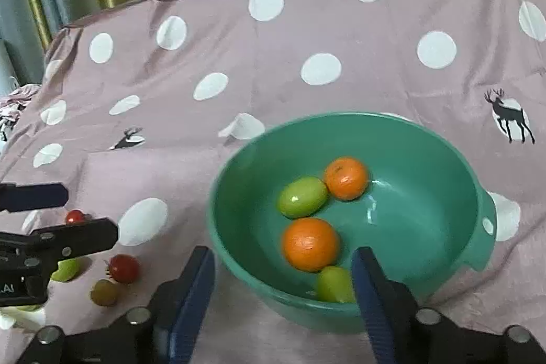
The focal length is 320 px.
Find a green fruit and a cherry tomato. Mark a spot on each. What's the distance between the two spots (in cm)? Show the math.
Green fruit: pixel (303, 196), depth ≈ 29.7 cm
Cherry tomato: pixel (123, 266), depth ≈ 26.4 cm
Gap in the image plane ≈ 18.1 cm
Depth gap = 29.7 - 26.4 = 3.3 cm
Total distance = √(gap in the image plane² + depth gap²) = √(18.1² + 3.3²) = 18.4 cm
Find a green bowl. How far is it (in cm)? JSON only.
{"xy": [425, 214], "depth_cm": 27.7}
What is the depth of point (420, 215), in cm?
28.1
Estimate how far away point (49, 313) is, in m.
0.245
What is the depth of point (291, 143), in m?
0.310
